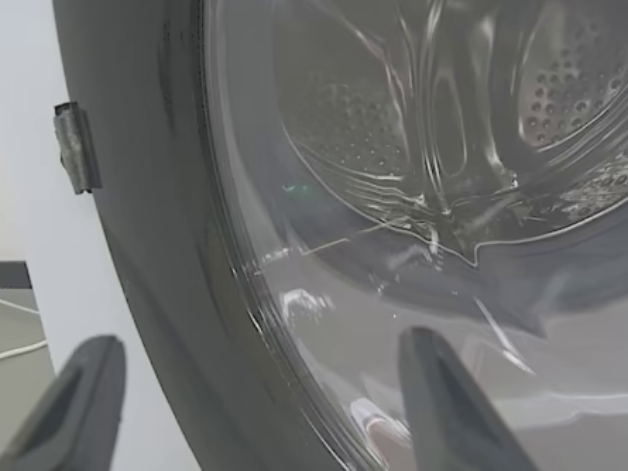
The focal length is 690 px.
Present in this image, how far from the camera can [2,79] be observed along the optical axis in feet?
1.246

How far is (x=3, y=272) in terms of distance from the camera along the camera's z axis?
1133 mm

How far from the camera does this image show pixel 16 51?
37.2 centimetres

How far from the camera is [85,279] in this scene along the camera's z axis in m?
0.437

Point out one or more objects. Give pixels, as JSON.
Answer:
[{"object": "steel drum", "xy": [511, 72]}, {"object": "door", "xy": [131, 241]}]
